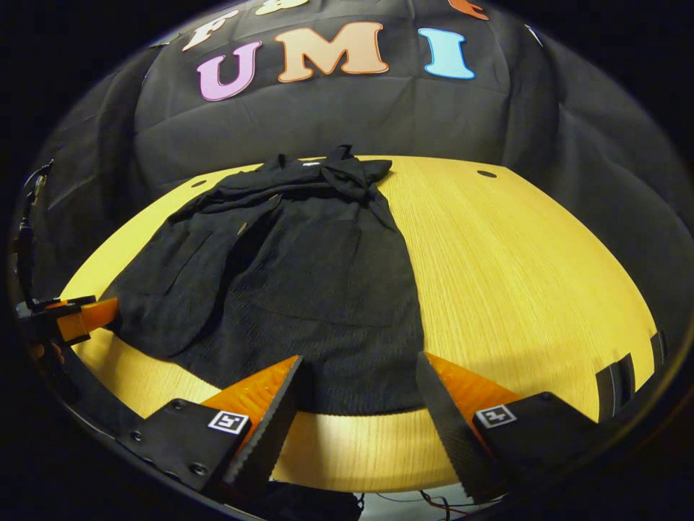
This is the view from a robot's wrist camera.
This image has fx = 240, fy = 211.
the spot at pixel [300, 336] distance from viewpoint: 16.5 centimeters
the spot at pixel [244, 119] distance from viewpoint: 65.3 centimeters
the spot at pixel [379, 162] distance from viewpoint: 44.8 centimeters
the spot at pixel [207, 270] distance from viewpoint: 21.7 centimeters
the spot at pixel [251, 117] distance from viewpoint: 65.0 centimeters
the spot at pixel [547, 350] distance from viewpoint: 13.0 centimeters
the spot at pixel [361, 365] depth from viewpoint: 14.3 centimeters
